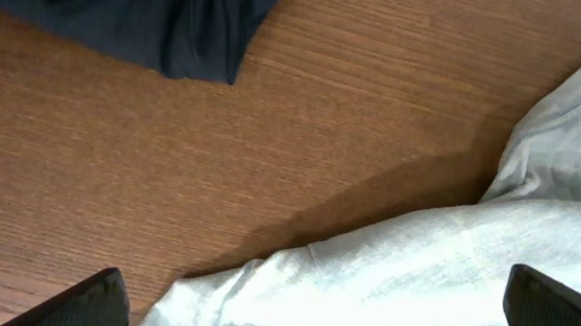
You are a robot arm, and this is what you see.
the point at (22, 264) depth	222 mm
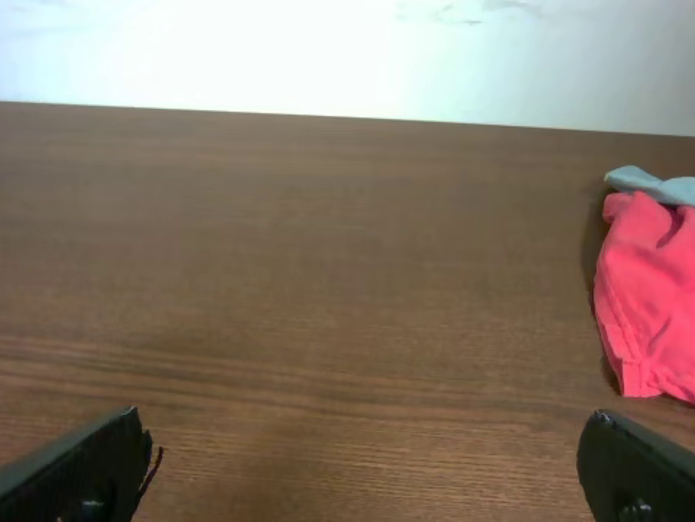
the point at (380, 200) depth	425 mm
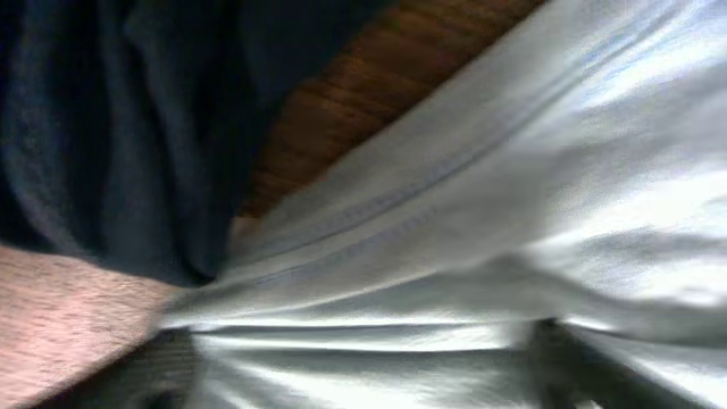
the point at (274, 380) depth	104 mm
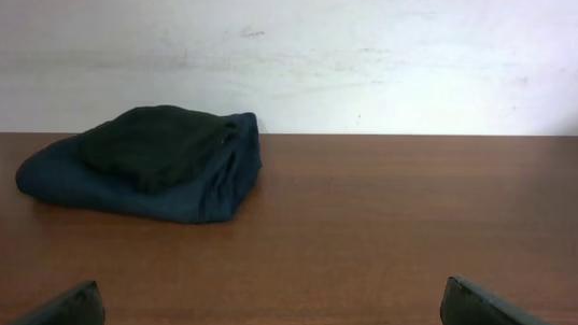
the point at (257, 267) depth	336 mm
